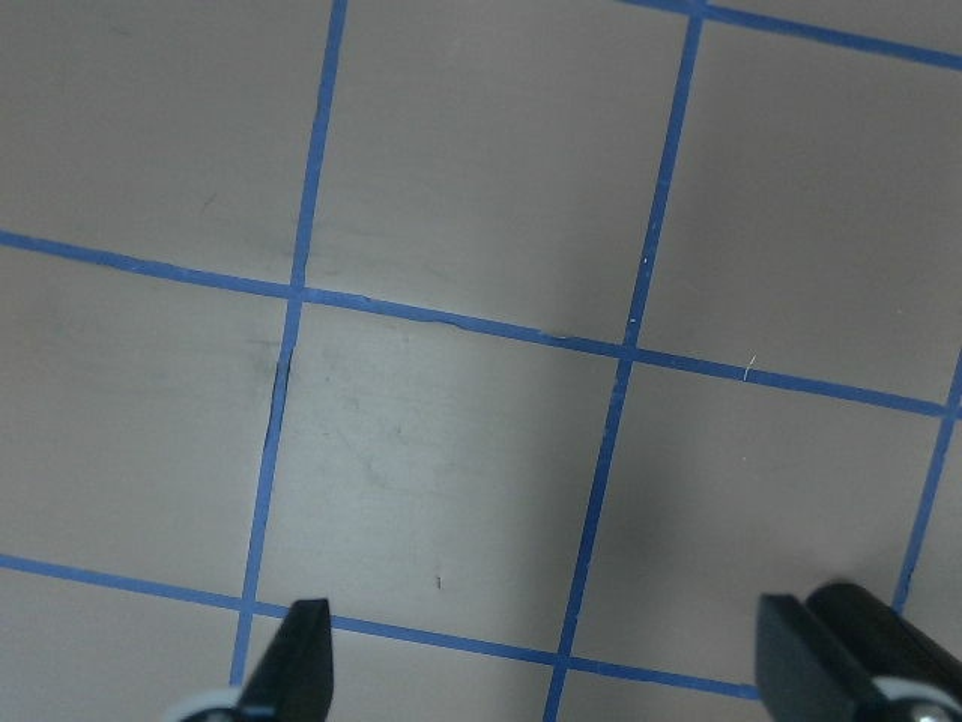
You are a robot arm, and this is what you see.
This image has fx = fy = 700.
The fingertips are 13.5 in off the table.
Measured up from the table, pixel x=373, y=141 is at 0.0 in.
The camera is 19.5 in above the table.
